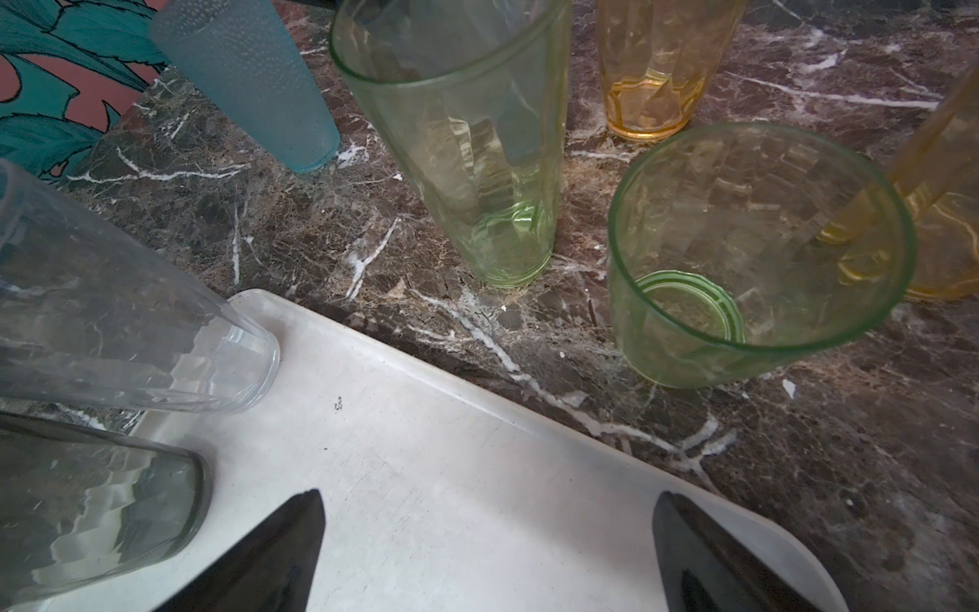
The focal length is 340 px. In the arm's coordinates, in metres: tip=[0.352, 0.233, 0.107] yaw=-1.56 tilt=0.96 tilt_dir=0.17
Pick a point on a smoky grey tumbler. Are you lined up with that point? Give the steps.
Smoky grey tumbler: at (96, 519)
Spot straight below the gripper: (526, 509)
Gap right in the picture ≈ -0.193 m
Gap up in the picture ≈ -0.005 m
Picture right, in the arm's axes = (cos(yaw), sin(yaw)) = (cos(-1.56), sin(-1.56)) = (0.011, -1.000)
Picture up, in the arm's axes = (-sin(yaw), cos(yaw)) = (1.000, 0.011)
Move = gap right * picture right + gap up * picture up = -0.193 * (0.011, -1.000) + (-0.005) * (1.000, 0.011) = (-0.007, 0.193) m
Goal = tip + move = (0.352, 0.233) + (-0.007, 0.193) = (0.345, 0.426) m
Length of the move = sqrt((-0.007)^2 + 0.193^2) = 0.193 m
Lined up (within 0.02 m)? 0.193 >= 0.02, so no
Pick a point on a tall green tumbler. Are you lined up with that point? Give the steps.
Tall green tumbler: at (476, 159)
Spot straight below the gripper: (526, 509)
Gap right in the picture ≈ 0.001 m
Gap up in the picture ≈ 0.107 m
Picture right, in the arm's axes = (cos(yaw), sin(yaw)) = (cos(-1.56), sin(-1.56)) = (0.011, -1.000)
Picture up, in the arm's axes = (-sin(yaw), cos(yaw)) = (1.000, 0.011)
Move = gap right * picture right + gap up * picture up = 0.001 * (0.011, -1.000) + 0.107 * (1.000, 0.011) = (0.107, 0.000) m
Goal = tip + move = (0.352, 0.233) + (0.107, 0.000) = (0.459, 0.233) m
Length of the move = sqrt(0.107^2 + 0.000^2) = 0.107 m
Lined up (within 0.02 m)? 0.107 >= 0.02, so no
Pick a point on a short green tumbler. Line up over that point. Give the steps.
Short green tumbler: at (756, 255)
Spot straight below the gripper: (526, 509)
Gap right in the picture ≈ 0.116 m
Gap up in the picture ≈ 0.098 m
Picture right, in the arm's axes = (cos(yaw), sin(yaw)) = (cos(-1.56), sin(-1.56)) = (0.011, -1.000)
Picture up, in the arm's axes = (-sin(yaw), cos(yaw)) = (1.000, 0.011)
Move = gap right * picture right + gap up * picture up = 0.116 * (0.011, -1.000) + 0.098 * (1.000, 0.011) = (0.099, -0.115) m
Goal = tip + move = (0.352, 0.233) + (0.099, -0.115) = (0.451, 0.118) m
Length of the move = sqrt(0.099^2 + (-0.115)^2) = 0.152 m
Lined up before the move (within 0.02 m)? 0.152 >= 0.02, so no
